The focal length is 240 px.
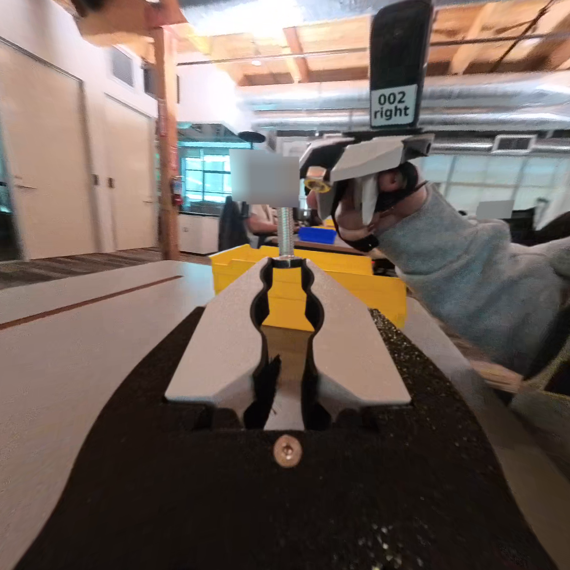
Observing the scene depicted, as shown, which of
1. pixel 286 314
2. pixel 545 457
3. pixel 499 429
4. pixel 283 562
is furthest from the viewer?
pixel 286 314

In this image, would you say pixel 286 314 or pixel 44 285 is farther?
pixel 44 285

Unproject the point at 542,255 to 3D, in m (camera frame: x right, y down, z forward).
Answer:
(0.288, -0.033, 0.267)

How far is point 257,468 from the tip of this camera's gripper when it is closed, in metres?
0.12

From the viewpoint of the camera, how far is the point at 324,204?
0.661 feet

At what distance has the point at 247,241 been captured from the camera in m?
2.19

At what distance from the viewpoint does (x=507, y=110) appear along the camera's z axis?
146.91 inches

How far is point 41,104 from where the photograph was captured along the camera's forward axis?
9.603 ft

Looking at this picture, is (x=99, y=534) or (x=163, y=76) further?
(x=163, y=76)

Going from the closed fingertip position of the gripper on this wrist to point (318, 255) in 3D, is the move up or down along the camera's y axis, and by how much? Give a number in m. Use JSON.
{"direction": "up", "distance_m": 0.050}

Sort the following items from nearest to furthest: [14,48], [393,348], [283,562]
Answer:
[283,562]
[393,348]
[14,48]

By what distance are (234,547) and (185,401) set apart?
1.28 inches

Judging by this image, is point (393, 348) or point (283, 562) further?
point (393, 348)

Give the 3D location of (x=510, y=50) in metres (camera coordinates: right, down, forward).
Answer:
(3.075, -3.192, 3.257)

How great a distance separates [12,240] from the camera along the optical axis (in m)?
2.91

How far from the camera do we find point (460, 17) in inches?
114.24

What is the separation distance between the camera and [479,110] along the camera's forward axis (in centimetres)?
385.4

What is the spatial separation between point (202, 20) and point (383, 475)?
3.54m

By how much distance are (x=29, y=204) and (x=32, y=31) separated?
1.93m

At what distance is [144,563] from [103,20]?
503.0 centimetres

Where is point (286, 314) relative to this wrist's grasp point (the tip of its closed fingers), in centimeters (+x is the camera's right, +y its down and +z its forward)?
(0.2, 6.0, 21.4)

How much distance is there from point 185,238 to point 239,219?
2.82 meters

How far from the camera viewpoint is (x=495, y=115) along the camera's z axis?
381.1cm

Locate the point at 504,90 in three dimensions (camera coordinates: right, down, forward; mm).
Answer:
(3074, -2716, 3348)

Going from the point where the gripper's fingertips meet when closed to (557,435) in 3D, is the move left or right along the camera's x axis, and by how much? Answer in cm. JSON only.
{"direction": "right", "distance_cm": 23.3}

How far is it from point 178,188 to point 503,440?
12.734 ft

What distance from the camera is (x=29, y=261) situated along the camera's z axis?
3.00 meters
